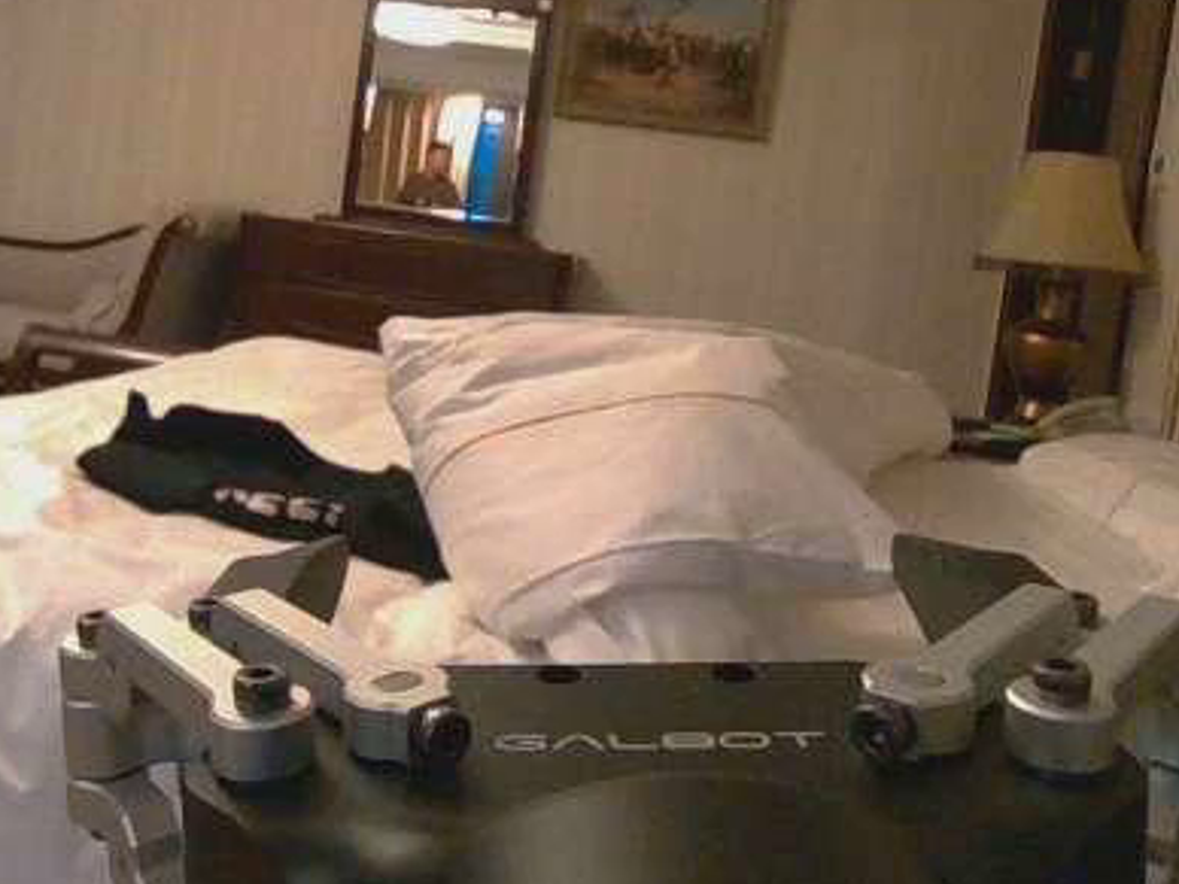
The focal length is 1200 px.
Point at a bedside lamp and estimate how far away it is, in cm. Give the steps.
Pixel: (1062, 226)
Opposite edges: (1035, 152), (1082, 353)
Apparent size = √((1082 - 1035)² + (353 - 152)²) = 206 px
True size ≈ 52.0 cm
Distance = focal length × true size / apparent size = 1200 × 52.0 / 206 = 302.9 cm
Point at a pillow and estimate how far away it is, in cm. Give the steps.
Pixel: (597, 454)
Opposite edges: (421, 486), (803, 431)
Apparent size = √((803 - 421)² + (486 - 431)²) = 386 px
True size ≈ 35.9 cm
Distance = focal length × true size / apparent size = 1200 × 35.9 / 386 = 111.6 cm
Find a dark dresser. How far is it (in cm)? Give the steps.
Pixel: (314, 277)
Opposite edges: (238, 271), (567, 300)
Apparent size = √((567 - 238)² + (300 - 271)²) = 330 px
True size ≈ 111.2 cm
Distance = focal length × true size / apparent size = 1200 × 111.2 / 330 = 404.4 cm
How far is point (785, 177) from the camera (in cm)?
431.9
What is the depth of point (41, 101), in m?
4.51
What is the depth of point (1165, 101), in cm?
308.4
